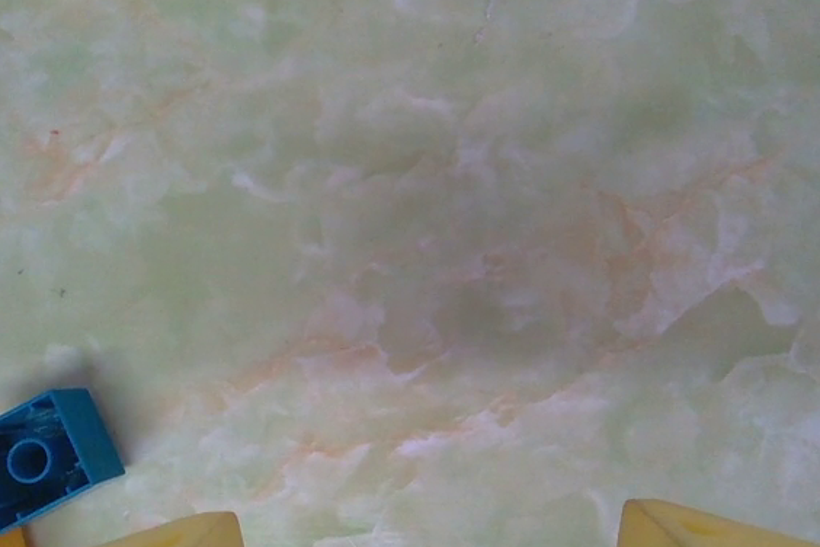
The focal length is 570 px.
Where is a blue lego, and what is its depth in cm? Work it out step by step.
Pixel: (39, 460)
Endpoints: (15, 407), (62, 502)
Apparent size = √((62 - 15)² + (502 - 407)²) = 106 px
Actual size ≈ 3.2 cm
Distance from the camera = focal length × actual size / apparent size = 570 × 3.2 / 106 = 17.2 cm
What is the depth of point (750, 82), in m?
0.204
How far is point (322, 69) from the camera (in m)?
0.204
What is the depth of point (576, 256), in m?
0.197
